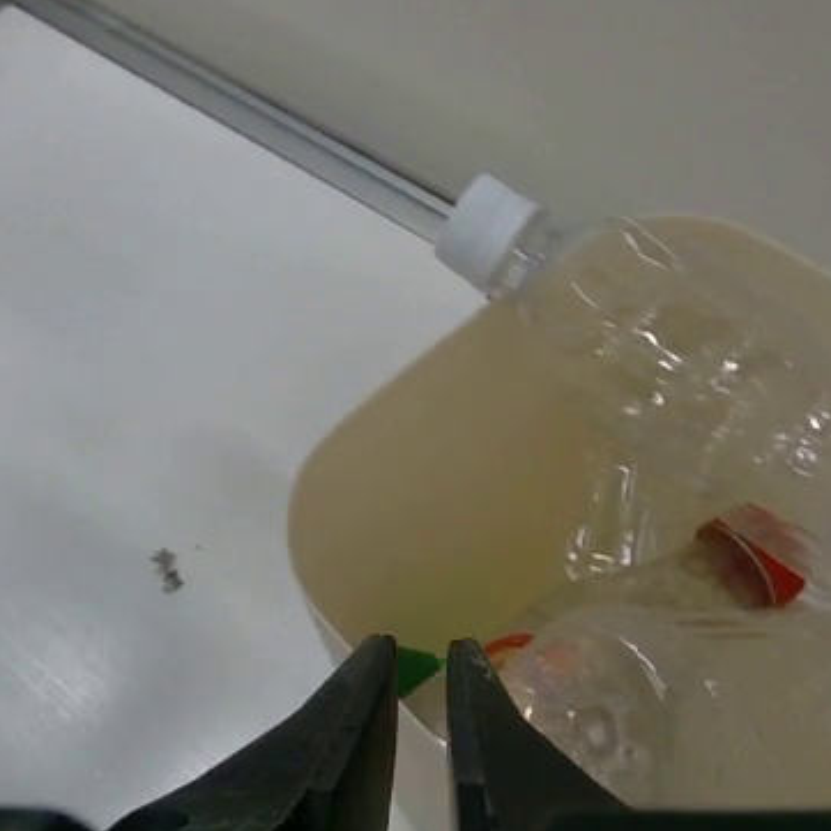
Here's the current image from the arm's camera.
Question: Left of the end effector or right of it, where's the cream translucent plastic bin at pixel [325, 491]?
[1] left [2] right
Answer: [1]

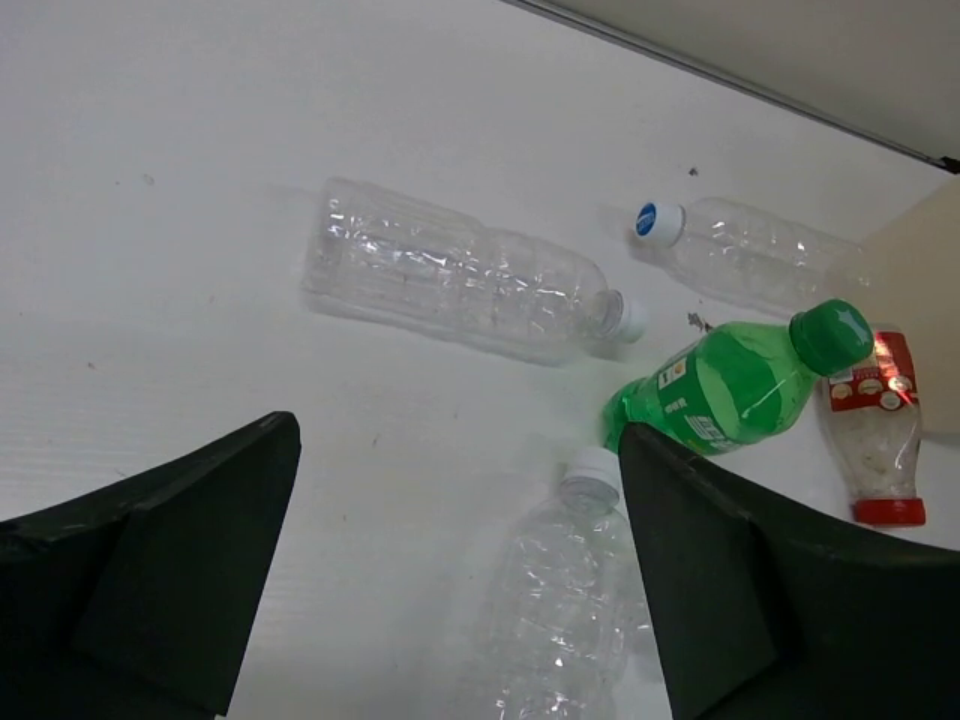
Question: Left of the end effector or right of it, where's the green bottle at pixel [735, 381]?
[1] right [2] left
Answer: [1]

